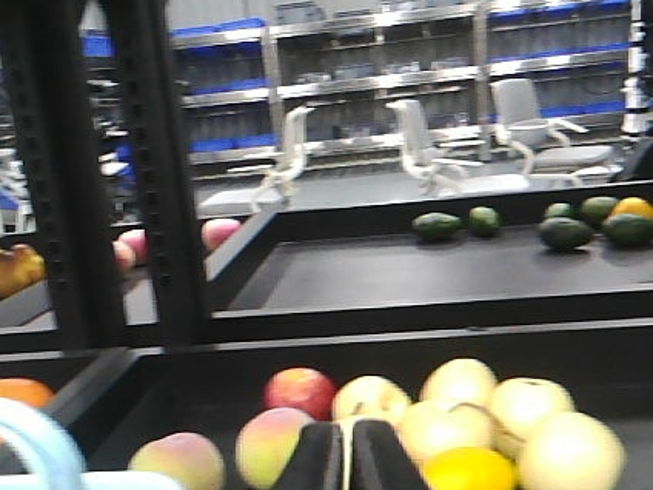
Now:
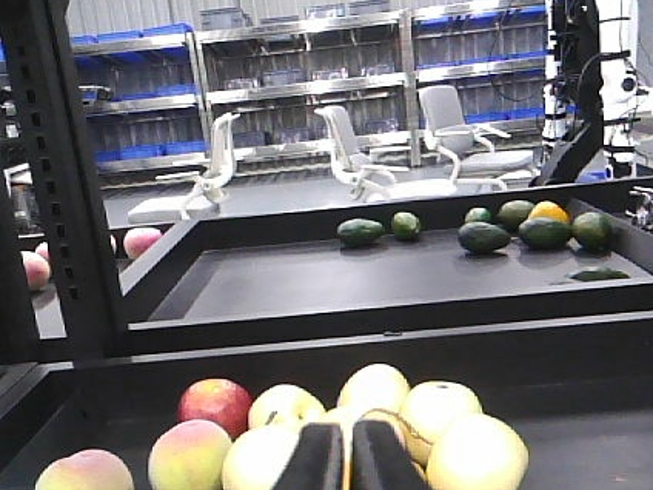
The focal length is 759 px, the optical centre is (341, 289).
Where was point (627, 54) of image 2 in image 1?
out of view
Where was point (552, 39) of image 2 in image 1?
[639, 30]
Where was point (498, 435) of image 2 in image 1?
[592, 434]
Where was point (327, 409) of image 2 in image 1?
[413, 401]
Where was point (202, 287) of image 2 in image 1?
[279, 278]
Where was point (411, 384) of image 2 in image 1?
[499, 380]
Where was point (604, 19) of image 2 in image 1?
out of view
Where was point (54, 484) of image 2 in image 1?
[151, 464]
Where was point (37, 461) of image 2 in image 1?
[130, 442]
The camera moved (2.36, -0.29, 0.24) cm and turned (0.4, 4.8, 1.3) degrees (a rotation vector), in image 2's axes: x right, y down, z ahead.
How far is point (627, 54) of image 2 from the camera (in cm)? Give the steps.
Same point in image 1: out of view, so can't triangulate
Estimated depth: about 225.9 cm
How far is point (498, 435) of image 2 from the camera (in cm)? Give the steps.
Same point in image 1: (592, 434)
Lens distortion: small
Corrected for the turn = (592, 434) rotated by (-0.4, -4.8, -1.3) degrees = (527, 431)
Parallax in x = 527 - 498 = 29 px
Pixels from centre = 527 - 341 = 186 px
Depth = (focal length * move right - pixels from centre * move ahead) / parallax = (759 * 2.36 - 186 * 0.24) / 29 = (1791.24 - 44.64) / 29 = 1746.6 / 29 = 60.2 cm
